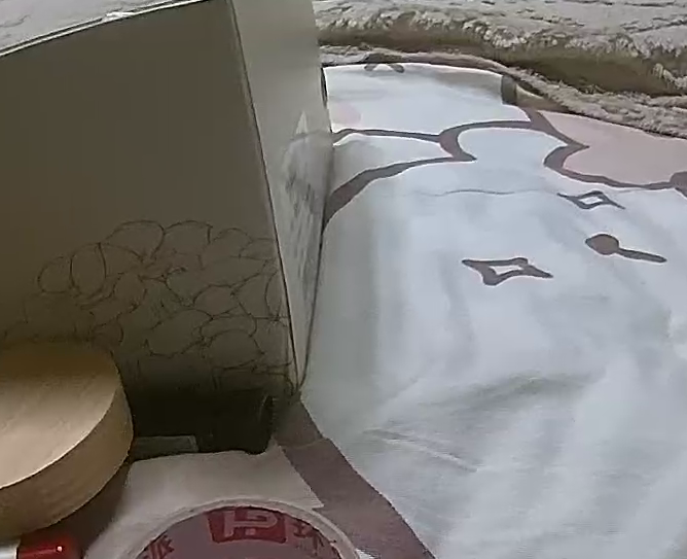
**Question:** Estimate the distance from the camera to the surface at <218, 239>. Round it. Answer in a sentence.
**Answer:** The camera is separated from the surface at <218, 239> by 16 cm.

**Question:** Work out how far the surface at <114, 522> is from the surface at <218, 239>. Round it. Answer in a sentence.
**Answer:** Going straight from the surface at <114, 522> to the surface at <218, 239> covers 8 cm.

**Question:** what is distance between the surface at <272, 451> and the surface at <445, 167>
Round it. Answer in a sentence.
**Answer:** Measured in 3D, the distance from the surface at <272, 451> to the surface at <445, 167> is 23 cm.

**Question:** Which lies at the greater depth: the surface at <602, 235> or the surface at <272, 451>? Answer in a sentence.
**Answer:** Of the surface at <602, 235> and the surface at <272, 451>, the camera is farther from the surface at <602, 235>.

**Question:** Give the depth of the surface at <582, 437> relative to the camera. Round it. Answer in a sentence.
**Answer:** From the look of it, the surface at <582, 437> is 15 cm from the camera.

